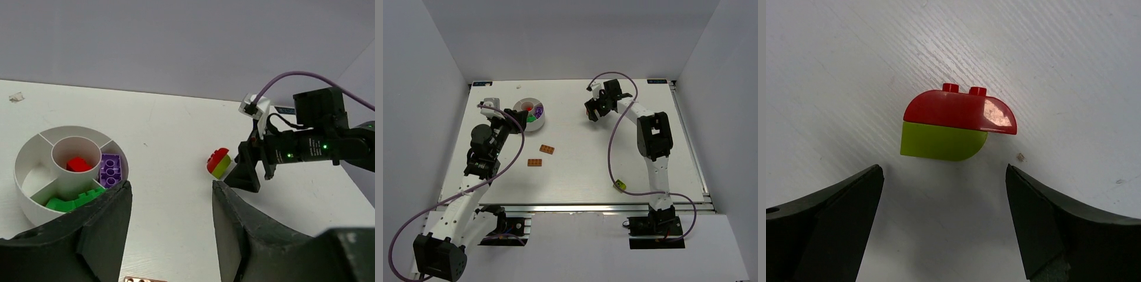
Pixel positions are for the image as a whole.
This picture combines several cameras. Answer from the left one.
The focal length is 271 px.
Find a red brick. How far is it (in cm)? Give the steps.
Position in the image: (79, 165)
Edge pixels: (67, 164), (88, 164)
Span in the image = 88 - 67 = 21 px
True span ≈ 2.8 cm
Distance = focal length · true span / span in the image = 271 · 2.8 / 21 = 36.1 cm
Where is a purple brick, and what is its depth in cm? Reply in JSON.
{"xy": [111, 172], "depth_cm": 40.0}
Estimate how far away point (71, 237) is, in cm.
7.1
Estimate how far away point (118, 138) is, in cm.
55.3
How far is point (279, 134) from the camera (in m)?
0.478
